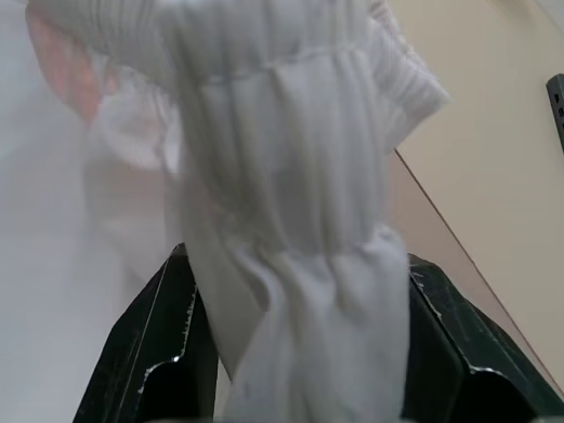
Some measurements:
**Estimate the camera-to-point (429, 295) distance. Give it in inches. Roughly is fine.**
3 inches

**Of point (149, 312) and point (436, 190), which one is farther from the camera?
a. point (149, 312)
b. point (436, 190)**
b

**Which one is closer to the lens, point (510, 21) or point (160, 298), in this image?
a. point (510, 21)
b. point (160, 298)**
b

